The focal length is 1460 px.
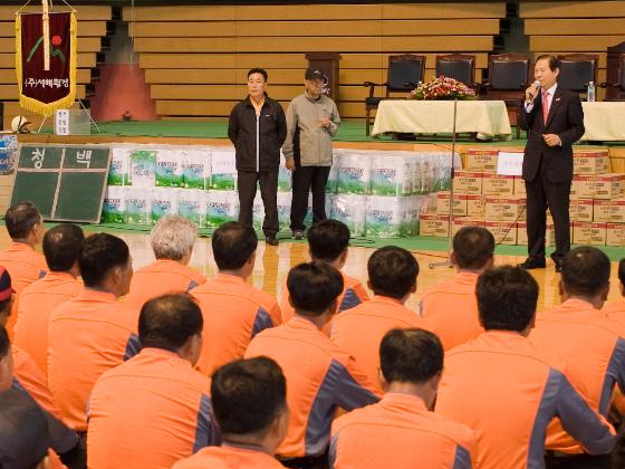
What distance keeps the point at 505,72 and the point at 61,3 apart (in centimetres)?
680

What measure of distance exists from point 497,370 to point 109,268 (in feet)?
5.82

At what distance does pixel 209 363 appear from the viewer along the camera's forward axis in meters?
6.30

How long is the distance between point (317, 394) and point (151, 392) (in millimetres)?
830

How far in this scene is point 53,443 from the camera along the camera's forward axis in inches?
191

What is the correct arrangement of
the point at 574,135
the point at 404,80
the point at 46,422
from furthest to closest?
the point at 404,80 > the point at 574,135 > the point at 46,422

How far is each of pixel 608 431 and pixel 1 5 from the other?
16904 mm

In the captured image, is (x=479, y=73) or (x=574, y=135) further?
(x=479, y=73)

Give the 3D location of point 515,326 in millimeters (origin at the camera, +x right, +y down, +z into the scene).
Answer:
(705, 322, 5103)

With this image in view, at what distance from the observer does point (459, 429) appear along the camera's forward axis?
412cm

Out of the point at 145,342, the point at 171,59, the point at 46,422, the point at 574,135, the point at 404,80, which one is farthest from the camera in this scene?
the point at 171,59

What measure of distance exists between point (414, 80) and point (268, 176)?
468cm

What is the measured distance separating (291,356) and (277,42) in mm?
15273

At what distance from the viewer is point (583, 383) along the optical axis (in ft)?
18.1

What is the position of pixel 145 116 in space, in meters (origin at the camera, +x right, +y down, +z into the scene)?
(-2.42, -1.70, 21.17)

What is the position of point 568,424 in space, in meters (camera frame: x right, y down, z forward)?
(0.87, 0.64, 4.95)

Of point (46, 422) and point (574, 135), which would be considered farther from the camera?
point (574, 135)

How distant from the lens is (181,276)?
6894mm

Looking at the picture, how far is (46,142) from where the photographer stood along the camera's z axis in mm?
14990

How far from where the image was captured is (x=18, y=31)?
16730 mm

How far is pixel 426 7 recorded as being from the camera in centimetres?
1939

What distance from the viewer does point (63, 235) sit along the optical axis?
6.68 m
